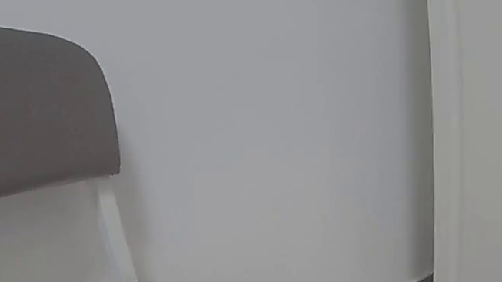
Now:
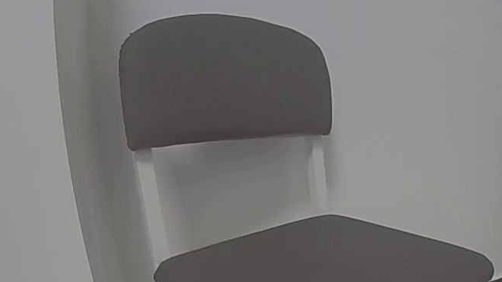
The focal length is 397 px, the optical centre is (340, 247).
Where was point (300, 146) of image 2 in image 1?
[84, 193]
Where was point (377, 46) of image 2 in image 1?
[184, 50]
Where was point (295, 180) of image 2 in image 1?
[89, 238]
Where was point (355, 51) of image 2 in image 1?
[154, 59]
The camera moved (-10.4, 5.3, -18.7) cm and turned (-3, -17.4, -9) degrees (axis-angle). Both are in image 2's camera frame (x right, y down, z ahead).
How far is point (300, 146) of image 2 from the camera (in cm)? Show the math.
Same point in image 1: (84, 193)
Lens distortion: too large to triangulate
Depth ~ 84.4 cm
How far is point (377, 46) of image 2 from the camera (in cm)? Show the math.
Same point in image 1: (184, 50)
Lens distortion: too large to triangulate
Depth ~ 84.6 cm
